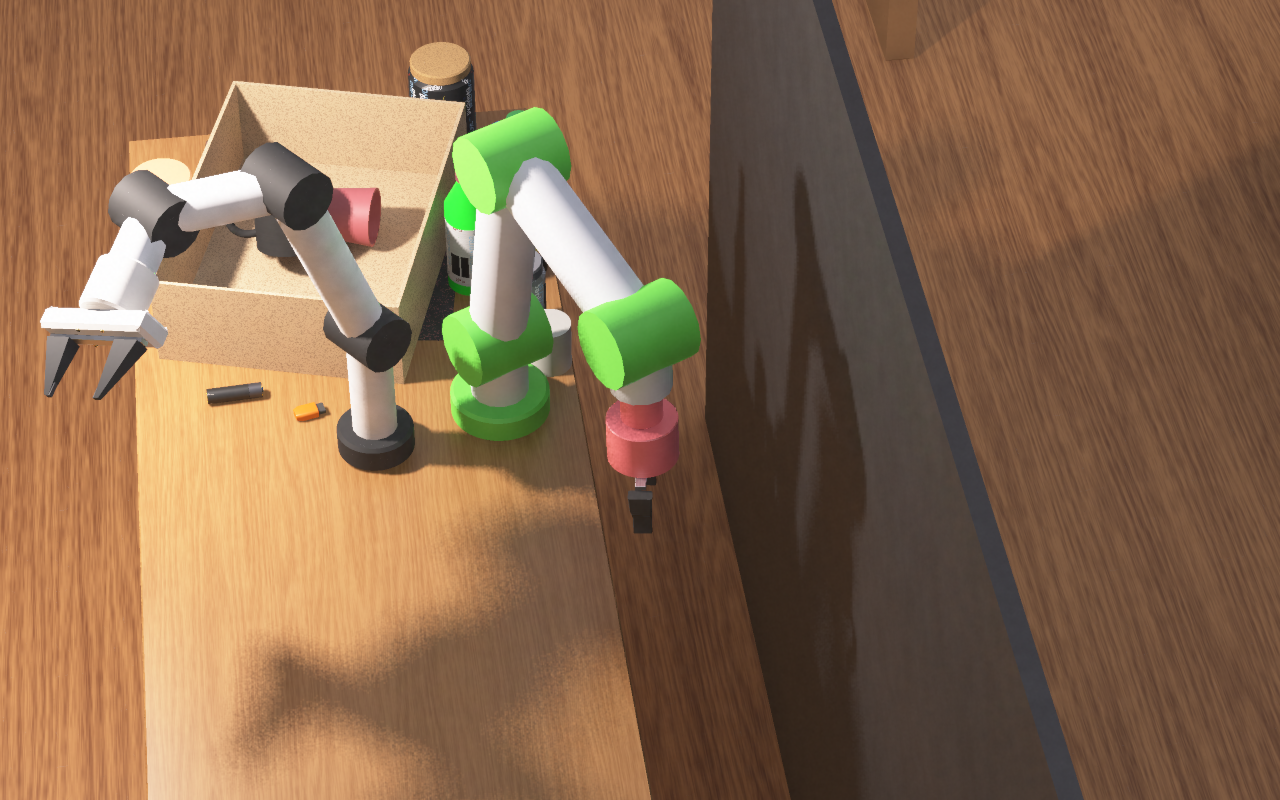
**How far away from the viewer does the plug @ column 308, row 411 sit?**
approx. 365 cm

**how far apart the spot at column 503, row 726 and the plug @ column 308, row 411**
approx. 54 cm

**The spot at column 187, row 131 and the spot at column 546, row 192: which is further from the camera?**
the spot at column 187, row 131

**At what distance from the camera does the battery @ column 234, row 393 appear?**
approx. 367 cm

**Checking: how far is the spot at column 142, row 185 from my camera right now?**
approx. 328 cm

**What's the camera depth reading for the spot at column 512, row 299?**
approx. 350 cm

